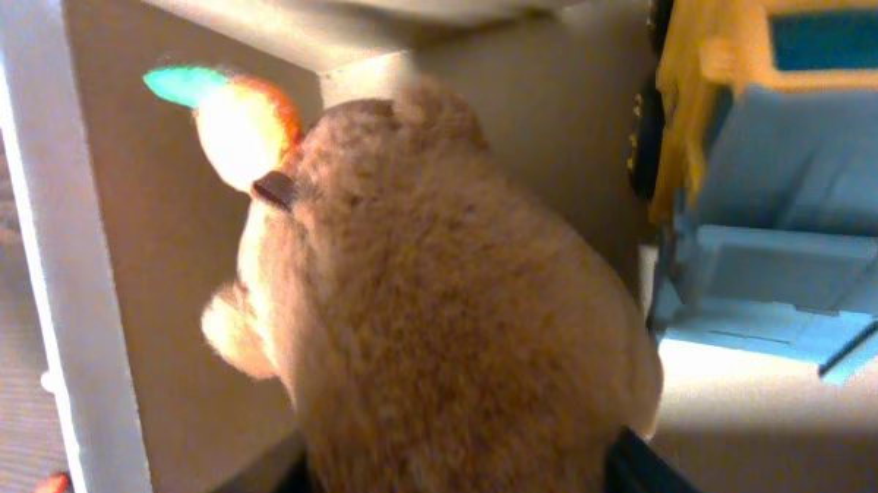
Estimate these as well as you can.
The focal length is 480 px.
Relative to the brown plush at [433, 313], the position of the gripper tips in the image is lower.
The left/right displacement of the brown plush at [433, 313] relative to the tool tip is 4 mm to the left.
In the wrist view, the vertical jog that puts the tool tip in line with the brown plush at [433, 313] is 33 mm up.
